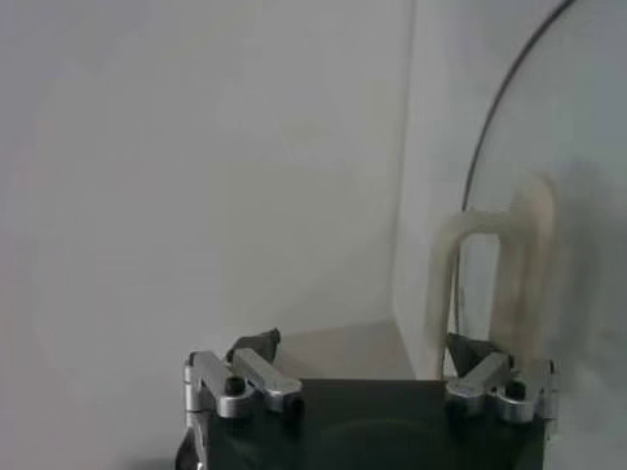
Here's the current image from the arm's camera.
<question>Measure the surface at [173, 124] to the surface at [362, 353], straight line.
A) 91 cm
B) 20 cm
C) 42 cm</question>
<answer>C</answer>
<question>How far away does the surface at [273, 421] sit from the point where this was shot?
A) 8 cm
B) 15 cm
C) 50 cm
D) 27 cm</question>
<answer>B</answer>
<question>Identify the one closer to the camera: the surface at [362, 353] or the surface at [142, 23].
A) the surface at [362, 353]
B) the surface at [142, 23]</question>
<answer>B</answer>
